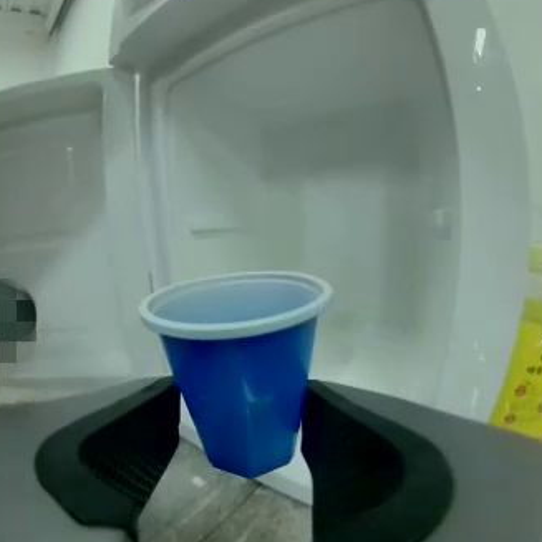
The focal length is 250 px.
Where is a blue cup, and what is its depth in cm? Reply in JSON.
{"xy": [237, 335], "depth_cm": 6.4}
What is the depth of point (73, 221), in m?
0.249
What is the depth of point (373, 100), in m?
0.238
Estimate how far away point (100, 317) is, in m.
0.265
